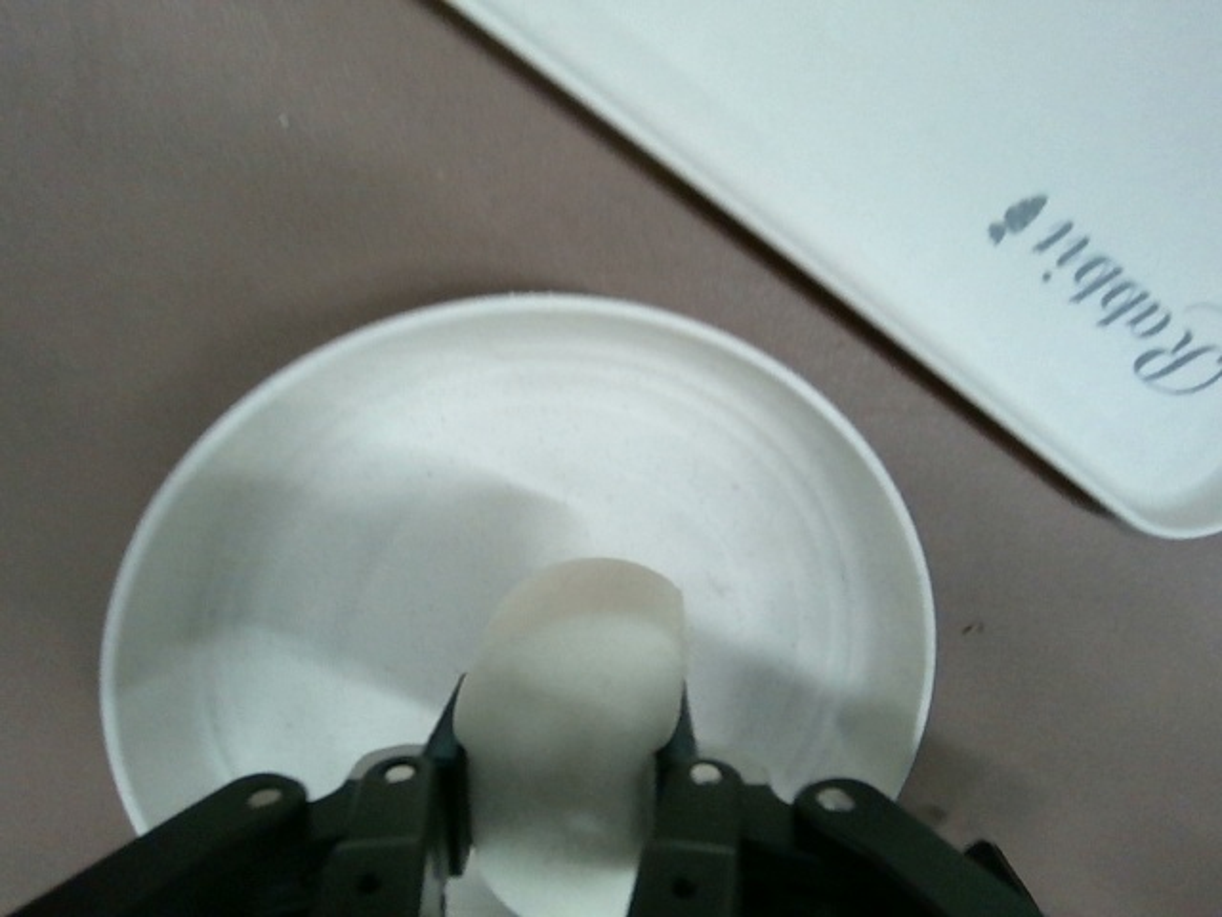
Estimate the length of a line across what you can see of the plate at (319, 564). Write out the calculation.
True size ≈ 17.9 cm
Opposite edges: (120, 573), (913, 533)
Size in pixels = sqrt((913 - 120)^2 + (573 - 533)^2) = 794 px
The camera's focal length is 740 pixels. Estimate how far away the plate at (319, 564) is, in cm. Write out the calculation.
Depth = focal length * true size / size in pixels = 740 * 17.9 / 794 = 16.7 cm
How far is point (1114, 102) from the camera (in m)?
0.178
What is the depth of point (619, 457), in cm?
18.3
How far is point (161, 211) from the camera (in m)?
0.156
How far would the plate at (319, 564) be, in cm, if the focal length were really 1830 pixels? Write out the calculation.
Depth = focal length * true size / size in pixels = 1830 * 17.9 / 794 = 41.3 cm
